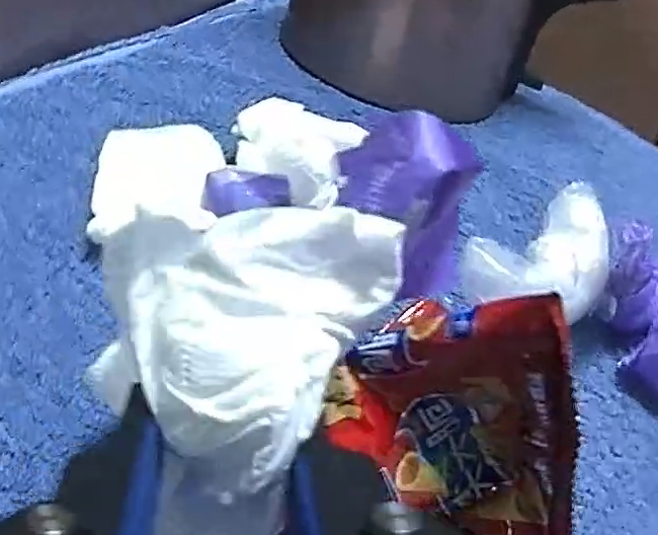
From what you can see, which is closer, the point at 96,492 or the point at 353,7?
the point at 96,492

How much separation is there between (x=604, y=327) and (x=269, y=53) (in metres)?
0.24

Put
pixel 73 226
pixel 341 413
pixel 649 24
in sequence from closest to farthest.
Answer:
pixel 341 413 < pixel 73 226 < pixel 649 24

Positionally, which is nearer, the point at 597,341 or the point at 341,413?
the point at 341,413

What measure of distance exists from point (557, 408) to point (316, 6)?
0.915ft

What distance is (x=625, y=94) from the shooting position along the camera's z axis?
0.96 m

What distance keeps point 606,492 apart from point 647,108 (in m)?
0.96

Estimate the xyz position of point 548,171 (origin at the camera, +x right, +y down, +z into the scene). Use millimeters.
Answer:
(126, -52, 337)

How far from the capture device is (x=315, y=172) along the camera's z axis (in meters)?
0.23

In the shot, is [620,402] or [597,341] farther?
[597,341]

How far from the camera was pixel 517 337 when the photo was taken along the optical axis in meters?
0.12

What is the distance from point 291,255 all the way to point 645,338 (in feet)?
0.56

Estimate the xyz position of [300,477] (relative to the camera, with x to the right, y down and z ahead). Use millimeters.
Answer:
(-4, 34, 96)

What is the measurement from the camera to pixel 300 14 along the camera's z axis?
34.6 cm

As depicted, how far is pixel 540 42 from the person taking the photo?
985 mm

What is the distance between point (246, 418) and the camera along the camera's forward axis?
100mm

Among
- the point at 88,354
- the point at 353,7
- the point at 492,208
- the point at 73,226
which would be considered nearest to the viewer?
the point at 88,354

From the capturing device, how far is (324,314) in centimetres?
11.4

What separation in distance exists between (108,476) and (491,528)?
0.334 ft

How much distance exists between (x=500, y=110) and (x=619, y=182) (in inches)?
3.50

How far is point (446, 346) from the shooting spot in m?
0.14

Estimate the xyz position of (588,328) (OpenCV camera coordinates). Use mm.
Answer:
(108, 26, 242)

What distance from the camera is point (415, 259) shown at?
0.466 feet
